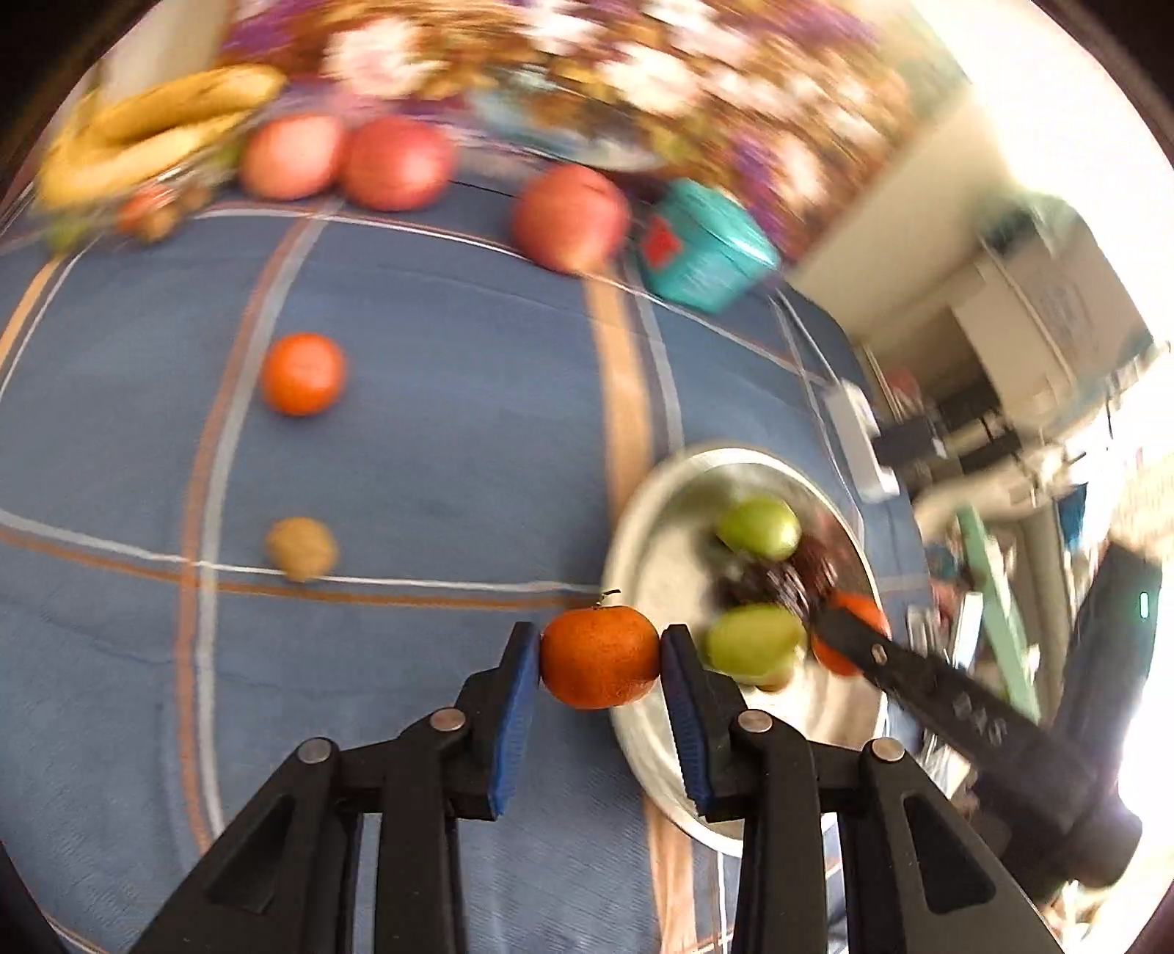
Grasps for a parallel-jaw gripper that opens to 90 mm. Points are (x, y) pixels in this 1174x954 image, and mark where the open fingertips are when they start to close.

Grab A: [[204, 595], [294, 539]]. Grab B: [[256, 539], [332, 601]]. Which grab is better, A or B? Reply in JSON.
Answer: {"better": "B", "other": "finger_hits_object"}

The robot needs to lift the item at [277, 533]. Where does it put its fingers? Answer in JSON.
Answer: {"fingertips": [[258, 583], [353, 526]]}

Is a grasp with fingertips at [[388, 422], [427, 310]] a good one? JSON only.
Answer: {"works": false, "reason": "misses"}

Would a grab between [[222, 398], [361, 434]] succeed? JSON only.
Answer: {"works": false, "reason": "slips"}

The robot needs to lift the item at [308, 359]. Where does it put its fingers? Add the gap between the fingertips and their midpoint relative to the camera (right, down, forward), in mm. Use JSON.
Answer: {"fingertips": [[245, 399], [365, 374]], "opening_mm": 58, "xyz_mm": [-126, -56, 161]}

